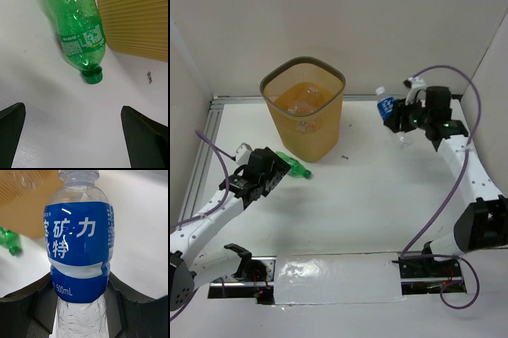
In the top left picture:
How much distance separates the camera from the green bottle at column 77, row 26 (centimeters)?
21.4 cm, roughly.
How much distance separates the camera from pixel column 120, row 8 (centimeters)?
24.0 cm, roughly.
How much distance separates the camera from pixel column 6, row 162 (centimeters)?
11.2 cm, roughly.
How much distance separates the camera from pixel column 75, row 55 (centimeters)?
24.0 cm, roughly.
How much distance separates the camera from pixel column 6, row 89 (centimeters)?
23.3 cm, roughly.
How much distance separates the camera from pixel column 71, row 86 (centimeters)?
28.8 cm, roughly.
